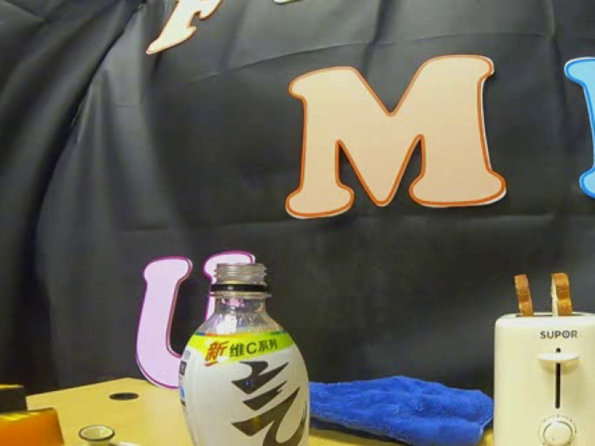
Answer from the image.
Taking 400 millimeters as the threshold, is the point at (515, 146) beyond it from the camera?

yes

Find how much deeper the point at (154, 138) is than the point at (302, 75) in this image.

203 millimeters

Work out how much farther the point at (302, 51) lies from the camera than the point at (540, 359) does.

548 millimeters

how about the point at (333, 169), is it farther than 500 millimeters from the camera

yes

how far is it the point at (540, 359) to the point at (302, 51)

825 millimeters

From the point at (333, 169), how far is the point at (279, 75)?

304 millimeters

